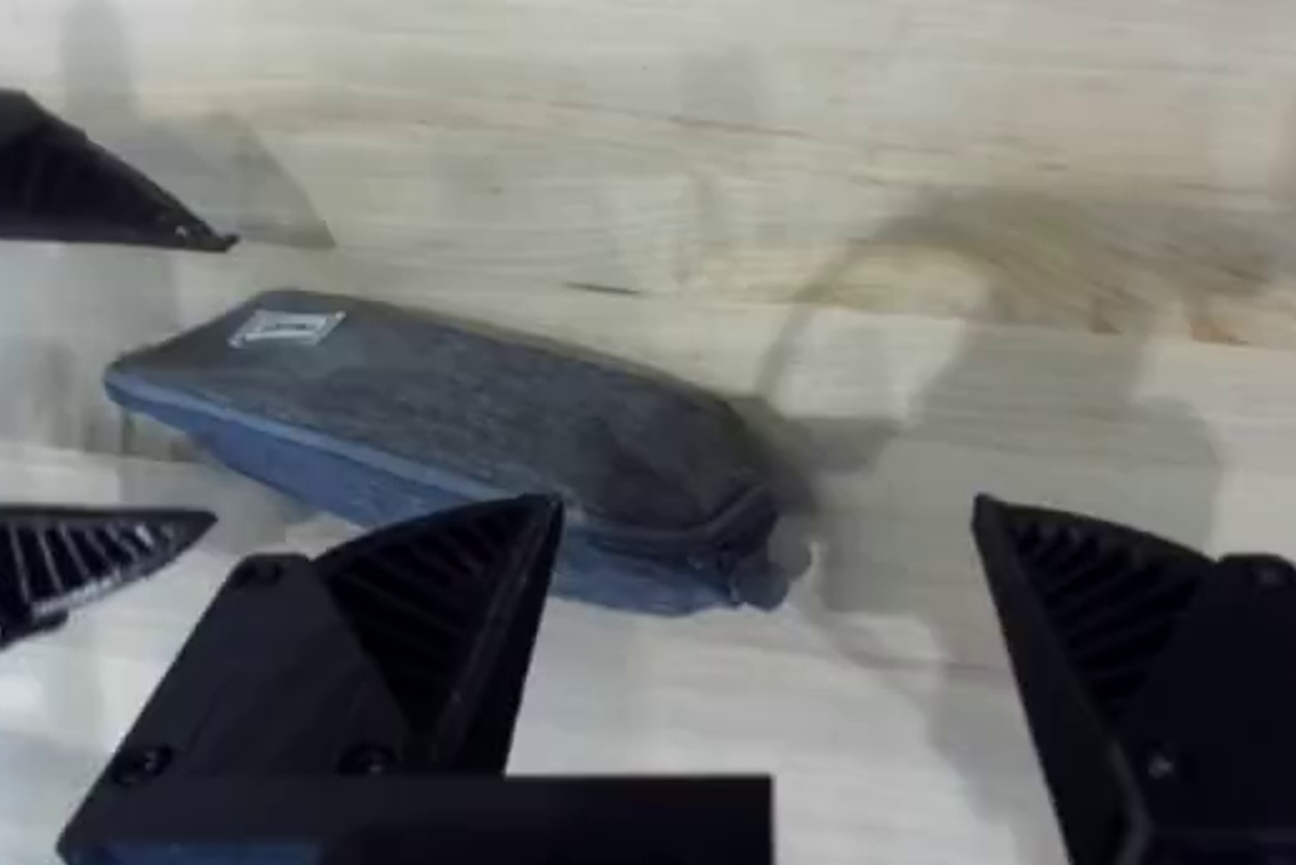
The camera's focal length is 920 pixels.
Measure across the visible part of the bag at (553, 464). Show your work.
Actual span ≈ 24.5 cm
Endpoints: (184, 332), (807, 555)
Span in pixels = √((807 − 184)² + (555 − 332)²) = 662 px
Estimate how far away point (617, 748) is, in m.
0.38
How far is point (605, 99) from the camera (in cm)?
34.9
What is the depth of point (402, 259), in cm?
37.0
